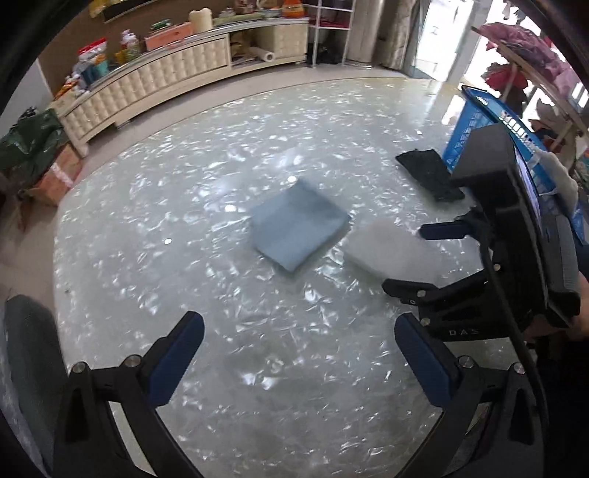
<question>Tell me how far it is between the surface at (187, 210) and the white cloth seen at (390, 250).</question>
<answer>0.211 m</answer>
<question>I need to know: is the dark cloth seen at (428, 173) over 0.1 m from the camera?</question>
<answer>yes</answer>
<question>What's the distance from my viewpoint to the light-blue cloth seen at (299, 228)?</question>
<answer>0.212 m</answer>
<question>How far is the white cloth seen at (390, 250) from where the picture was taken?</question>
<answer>0.194 m</answer>
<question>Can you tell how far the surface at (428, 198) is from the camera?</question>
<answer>0.251 m</answer>
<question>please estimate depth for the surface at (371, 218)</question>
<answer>0.231 m</answer>
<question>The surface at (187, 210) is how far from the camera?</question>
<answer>0.223 m</answer>
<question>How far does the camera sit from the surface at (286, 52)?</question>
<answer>1.140 m</answer>
